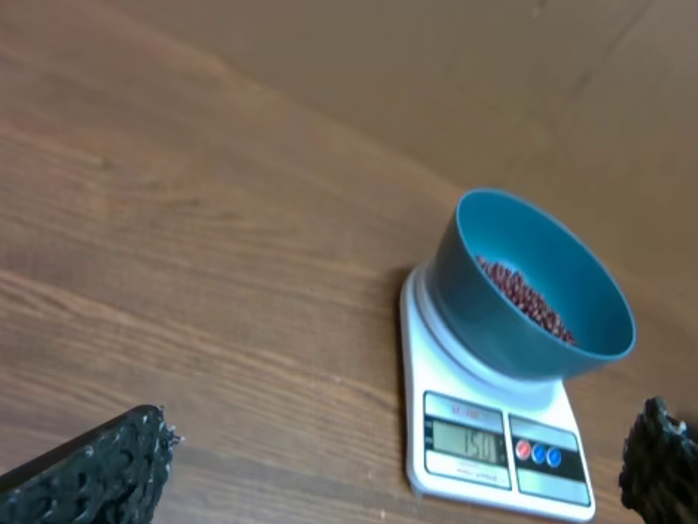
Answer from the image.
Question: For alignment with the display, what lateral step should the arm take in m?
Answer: 0.037 meters right.

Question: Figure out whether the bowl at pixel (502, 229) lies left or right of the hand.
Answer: Right for the bowl at pixel (502, 229).

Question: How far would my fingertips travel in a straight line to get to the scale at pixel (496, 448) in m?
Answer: Around 0.259 meters, I'd say.

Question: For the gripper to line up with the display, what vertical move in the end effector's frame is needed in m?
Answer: Shift 0.173 meters down to line up.

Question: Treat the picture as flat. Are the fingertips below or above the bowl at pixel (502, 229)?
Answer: In the picture, the fingertips are below the bowl at pixel (502, 229).

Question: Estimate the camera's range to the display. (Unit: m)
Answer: I'd say 0.318 meters.

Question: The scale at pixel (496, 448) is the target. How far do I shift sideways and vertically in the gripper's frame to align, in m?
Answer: Shift 0.061 meters right and 0.187 meters down.

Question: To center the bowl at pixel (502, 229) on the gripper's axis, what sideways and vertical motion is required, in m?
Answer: It's 0.085 meters right and 0.093 meters down in the gripper's frame.

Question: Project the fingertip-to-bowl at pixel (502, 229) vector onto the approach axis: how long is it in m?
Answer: Estimated 0.333 meters.

